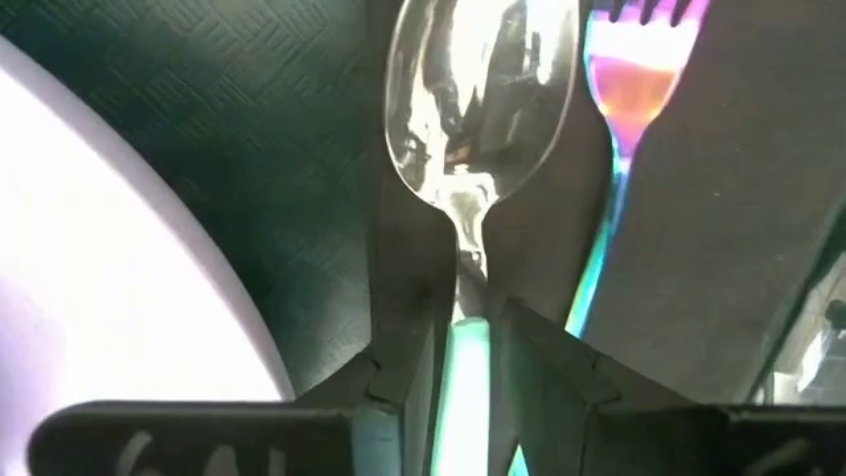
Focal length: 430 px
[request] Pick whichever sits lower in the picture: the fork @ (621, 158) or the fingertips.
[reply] the fingertips
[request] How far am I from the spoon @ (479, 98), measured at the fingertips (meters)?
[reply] 0.052
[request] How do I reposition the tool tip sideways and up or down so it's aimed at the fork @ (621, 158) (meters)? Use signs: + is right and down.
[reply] (0.037, -0.038)
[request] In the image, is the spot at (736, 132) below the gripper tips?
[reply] no
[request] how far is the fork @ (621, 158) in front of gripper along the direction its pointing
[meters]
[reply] 0.008
